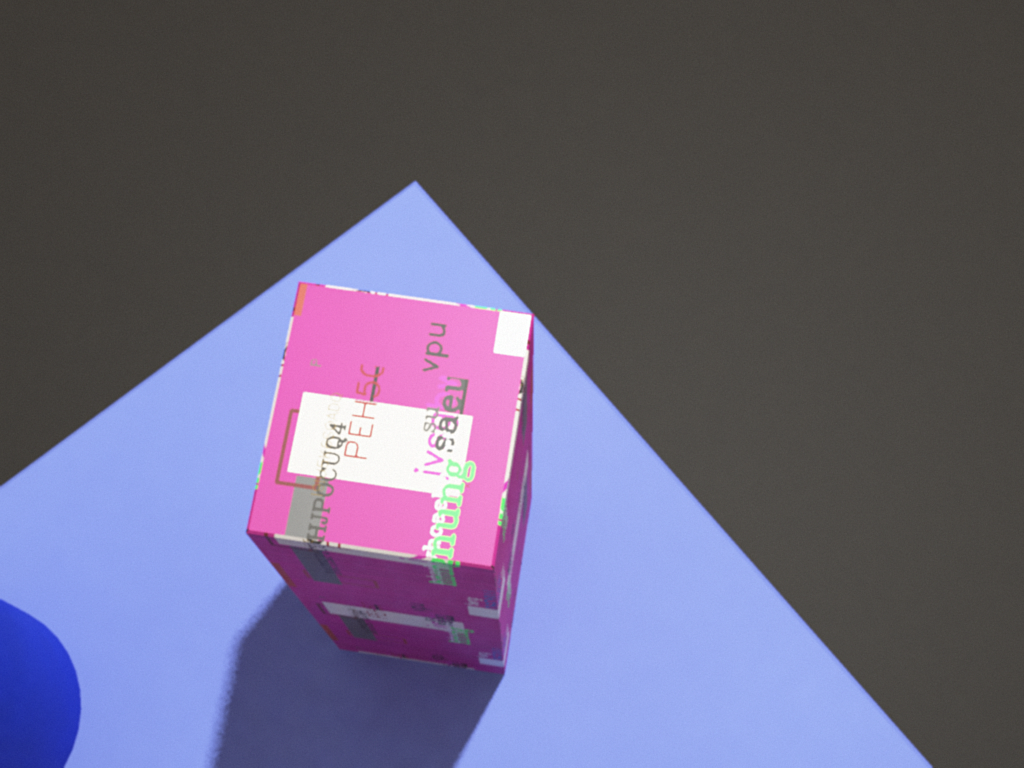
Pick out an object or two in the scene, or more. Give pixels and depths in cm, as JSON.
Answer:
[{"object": "box", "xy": [401, 473], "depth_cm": 41.5}]

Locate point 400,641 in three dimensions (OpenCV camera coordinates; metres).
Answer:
(-0.042, 0.096, 0.568)

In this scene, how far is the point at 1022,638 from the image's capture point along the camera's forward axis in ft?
4.361

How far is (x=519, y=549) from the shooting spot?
0.578m

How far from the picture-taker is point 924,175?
146.8cm

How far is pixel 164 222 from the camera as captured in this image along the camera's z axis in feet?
4.790

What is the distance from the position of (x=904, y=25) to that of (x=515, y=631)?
1.082m

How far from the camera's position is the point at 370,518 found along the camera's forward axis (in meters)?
0.411

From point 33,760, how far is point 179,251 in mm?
933

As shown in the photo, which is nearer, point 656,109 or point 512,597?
point 512,597

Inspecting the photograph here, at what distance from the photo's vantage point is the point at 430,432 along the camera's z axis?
419mm

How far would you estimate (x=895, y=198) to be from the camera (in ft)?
4.792

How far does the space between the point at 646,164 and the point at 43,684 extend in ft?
3.319

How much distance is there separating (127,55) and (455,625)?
1146mm

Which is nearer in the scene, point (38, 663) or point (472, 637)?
point (472, 637)

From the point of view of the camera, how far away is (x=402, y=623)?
524 millimetres

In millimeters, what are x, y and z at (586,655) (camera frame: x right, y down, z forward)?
(30, 110, 617)

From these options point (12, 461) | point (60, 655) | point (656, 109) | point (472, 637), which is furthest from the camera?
point (656, 109)
